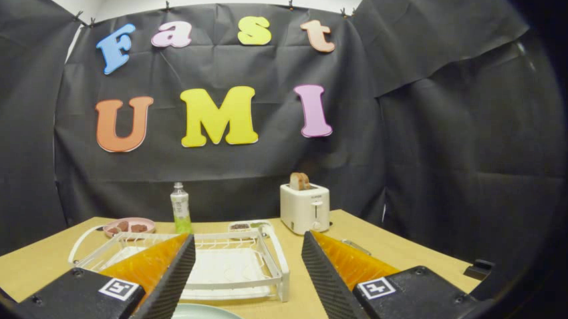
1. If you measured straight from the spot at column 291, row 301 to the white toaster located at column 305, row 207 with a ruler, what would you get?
roughly 39.3 cm
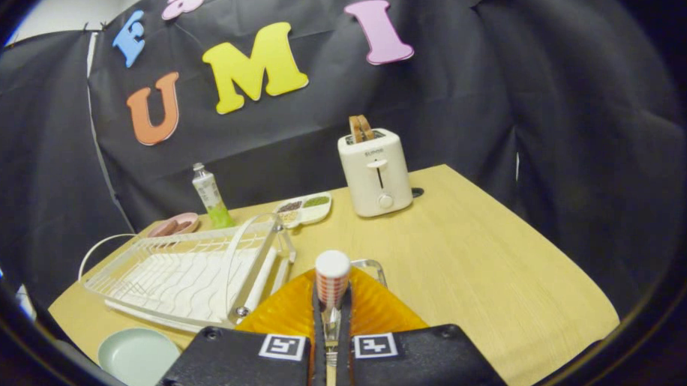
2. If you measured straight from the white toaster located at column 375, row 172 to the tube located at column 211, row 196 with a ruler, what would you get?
roughly 42.7 cm
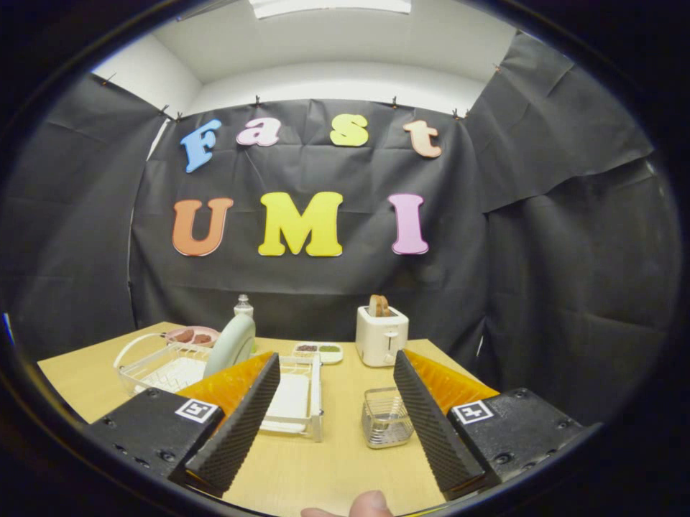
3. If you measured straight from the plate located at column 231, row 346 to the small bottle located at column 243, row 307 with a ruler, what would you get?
roughly 39.8 cm
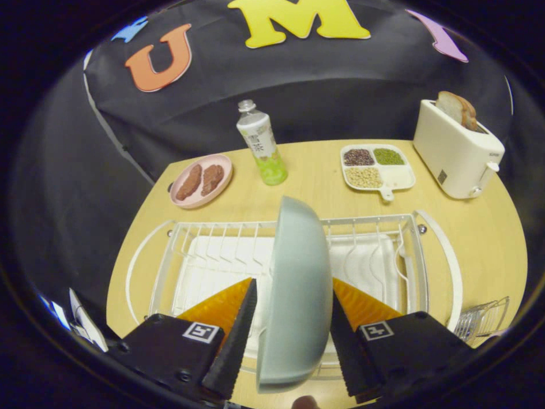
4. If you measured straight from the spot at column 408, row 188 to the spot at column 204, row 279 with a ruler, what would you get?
roughly 49.5 cm
